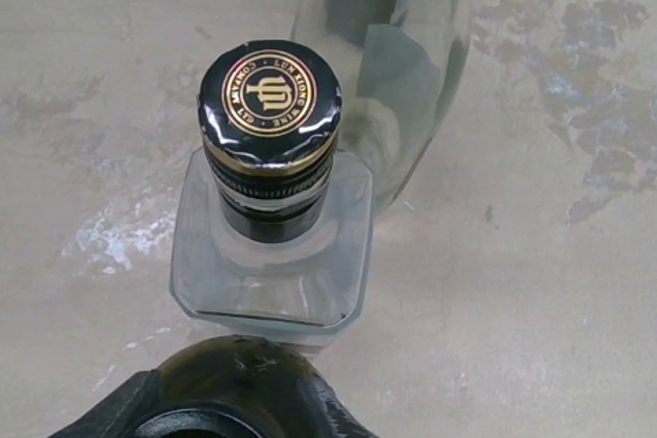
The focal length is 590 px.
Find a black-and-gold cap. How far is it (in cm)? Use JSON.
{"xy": [269, 92], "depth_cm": 11.3}
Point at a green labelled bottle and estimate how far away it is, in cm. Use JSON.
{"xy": [381, 21], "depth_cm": 22.2}
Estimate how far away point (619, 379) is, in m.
0.373
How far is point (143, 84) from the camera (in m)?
0.423
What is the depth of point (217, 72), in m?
0.115
